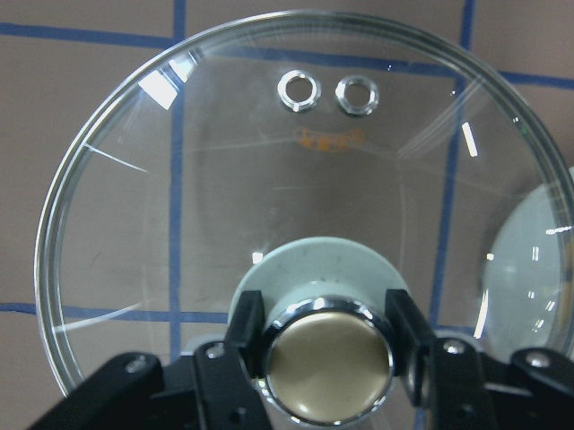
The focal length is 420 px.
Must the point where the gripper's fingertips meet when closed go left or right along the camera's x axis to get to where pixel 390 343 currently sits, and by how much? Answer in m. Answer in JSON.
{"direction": "right", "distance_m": 0.018}

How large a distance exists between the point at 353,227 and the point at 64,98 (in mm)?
266

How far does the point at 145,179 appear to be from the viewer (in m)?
0.331

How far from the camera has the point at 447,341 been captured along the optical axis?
11.4 cm

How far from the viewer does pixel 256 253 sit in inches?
14.22

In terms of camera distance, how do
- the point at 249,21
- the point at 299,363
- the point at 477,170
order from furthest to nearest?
the point at 477,170 > the point at 249,21 > the point at 299,363

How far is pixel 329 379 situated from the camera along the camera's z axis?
0.127 metres

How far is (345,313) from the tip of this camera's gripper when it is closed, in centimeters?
3.6

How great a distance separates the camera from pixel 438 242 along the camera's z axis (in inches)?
14.89

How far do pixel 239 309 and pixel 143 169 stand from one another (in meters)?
0.223

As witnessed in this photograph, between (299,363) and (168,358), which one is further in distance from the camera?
(168,358)

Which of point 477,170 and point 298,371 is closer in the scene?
point 298,371

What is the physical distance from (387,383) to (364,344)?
0.048ft

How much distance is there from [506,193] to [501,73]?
0.106 metres

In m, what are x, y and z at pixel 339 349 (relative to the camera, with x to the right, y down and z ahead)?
(0.014, 0.041, 0.126)

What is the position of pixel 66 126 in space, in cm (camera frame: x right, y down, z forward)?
(-19.0, -7.3, 35.0)

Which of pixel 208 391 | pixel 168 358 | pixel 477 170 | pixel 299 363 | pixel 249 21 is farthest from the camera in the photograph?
pixel 477 170

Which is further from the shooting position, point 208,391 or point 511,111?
point 511,111

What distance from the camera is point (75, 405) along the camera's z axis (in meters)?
0.090

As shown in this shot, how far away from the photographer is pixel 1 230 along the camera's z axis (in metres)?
0.361

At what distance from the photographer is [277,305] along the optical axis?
140 millimetres

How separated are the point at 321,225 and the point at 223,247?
87 millimetres

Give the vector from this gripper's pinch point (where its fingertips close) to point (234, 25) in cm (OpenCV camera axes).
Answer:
(-3.6, -11.5, 1.1)

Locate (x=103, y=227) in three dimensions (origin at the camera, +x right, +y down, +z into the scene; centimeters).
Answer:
(-15.0, 1.1, 33.0)

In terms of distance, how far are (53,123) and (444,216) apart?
34.3cm

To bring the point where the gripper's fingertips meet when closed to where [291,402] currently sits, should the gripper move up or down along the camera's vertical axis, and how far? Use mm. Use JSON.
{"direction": "down", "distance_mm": 19}

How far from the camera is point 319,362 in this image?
0.416 ft
